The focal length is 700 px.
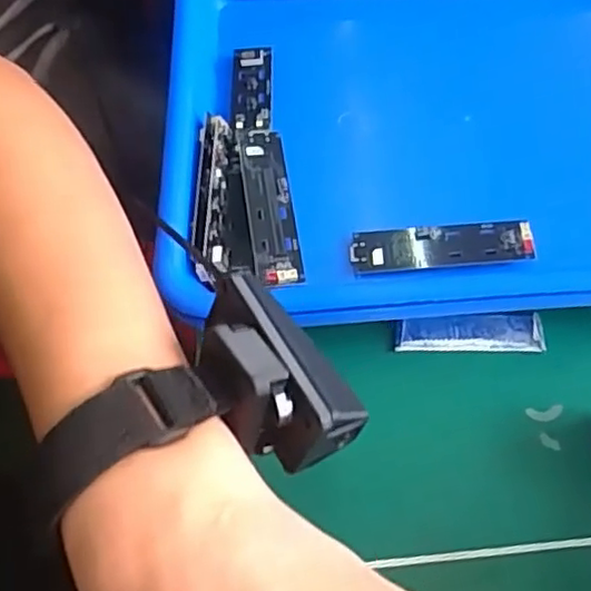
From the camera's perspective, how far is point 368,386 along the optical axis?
1.107 feet

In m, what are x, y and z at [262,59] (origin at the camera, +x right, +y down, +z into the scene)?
(-0.019, -0.140, 0.408)

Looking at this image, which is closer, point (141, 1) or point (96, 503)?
point (96, 503)

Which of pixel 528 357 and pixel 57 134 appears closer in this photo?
pixel 57 134

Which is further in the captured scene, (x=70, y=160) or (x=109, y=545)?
(x=70, y=160)

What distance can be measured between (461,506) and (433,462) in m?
0.023

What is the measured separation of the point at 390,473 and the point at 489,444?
0.049m

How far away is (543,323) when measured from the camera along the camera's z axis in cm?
34.6

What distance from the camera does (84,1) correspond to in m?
0.590

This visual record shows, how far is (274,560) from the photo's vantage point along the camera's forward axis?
0.200 metres

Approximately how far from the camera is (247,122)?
15.52 inches

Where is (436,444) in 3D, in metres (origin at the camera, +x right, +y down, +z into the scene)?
(0.067, 0.070, 0.326)

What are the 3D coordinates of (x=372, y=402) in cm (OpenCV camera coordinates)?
(3.8, 5.1, 33.5)

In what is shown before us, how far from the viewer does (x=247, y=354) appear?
0.766 ft

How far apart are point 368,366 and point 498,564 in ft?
0.344

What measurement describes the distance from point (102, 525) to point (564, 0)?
413 millimetres

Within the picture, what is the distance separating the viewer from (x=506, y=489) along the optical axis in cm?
31.5

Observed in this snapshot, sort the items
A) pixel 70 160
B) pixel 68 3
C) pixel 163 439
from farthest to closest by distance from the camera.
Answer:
pixel 68 3 > pixel 70 160 > pixel 163 439

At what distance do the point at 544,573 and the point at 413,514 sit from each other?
61 millimetres

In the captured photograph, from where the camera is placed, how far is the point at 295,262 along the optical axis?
35.0cm

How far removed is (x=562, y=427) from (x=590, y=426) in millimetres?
13

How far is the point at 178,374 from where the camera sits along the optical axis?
23.3 cm

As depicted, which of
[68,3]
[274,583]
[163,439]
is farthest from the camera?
[68,3]
